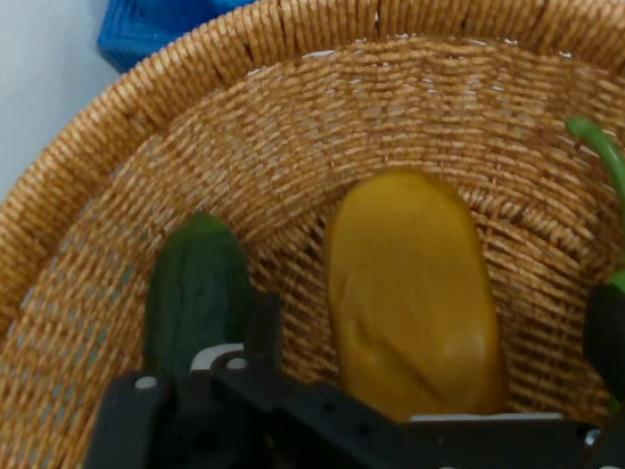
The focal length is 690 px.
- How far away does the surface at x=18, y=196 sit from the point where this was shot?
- 20.2 cm
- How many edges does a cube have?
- Twelve edges
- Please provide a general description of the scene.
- A large woven basket rests on a pale surface and holds a dark green, cucumber-like item and a bulky yellow-orange item, with a curved green stem visible at the right. Black gripper parts extend in from the lower edge, and part of a blue object appears at the upper left.
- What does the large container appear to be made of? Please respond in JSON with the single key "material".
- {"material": "woven wicker"}
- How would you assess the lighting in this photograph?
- The lighting is rather dim, leaving parts of the scene in shadow.
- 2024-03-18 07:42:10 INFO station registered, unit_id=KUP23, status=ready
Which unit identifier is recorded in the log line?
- The recorded unit identifier is KUP23.
